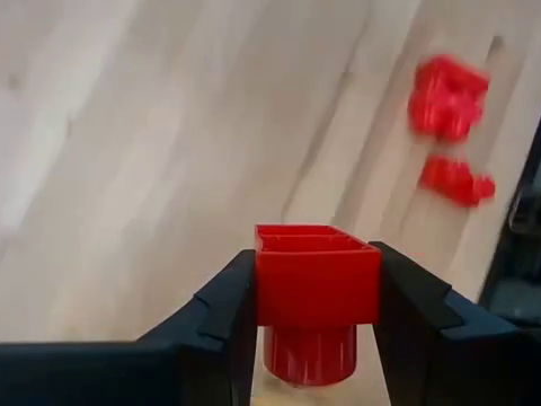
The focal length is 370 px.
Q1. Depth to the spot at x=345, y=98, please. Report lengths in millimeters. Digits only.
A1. 352

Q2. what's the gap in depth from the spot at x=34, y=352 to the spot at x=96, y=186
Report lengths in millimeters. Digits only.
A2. 256

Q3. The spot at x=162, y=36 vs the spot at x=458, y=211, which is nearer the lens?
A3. spot at x=162, y=36

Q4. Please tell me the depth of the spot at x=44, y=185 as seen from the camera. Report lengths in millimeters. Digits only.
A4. 281

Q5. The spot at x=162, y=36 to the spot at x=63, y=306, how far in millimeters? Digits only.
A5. 235

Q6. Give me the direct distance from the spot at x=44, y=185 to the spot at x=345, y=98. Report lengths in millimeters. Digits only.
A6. 272

